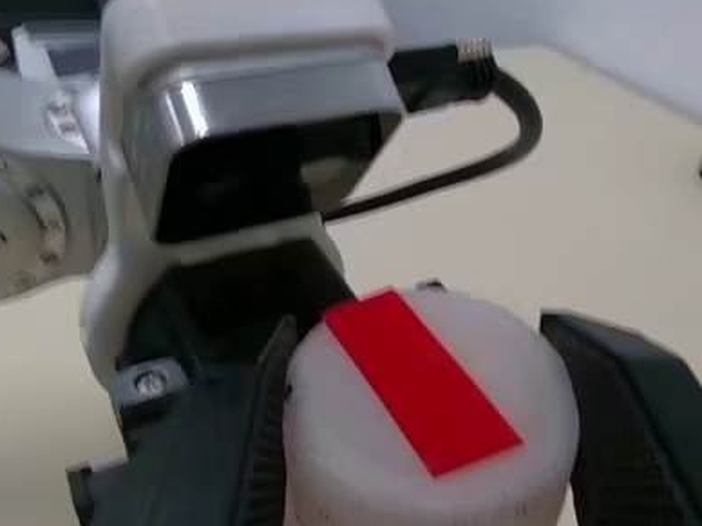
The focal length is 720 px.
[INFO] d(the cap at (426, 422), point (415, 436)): 0.003 meters
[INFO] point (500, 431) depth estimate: 0.086 meters
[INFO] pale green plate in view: No
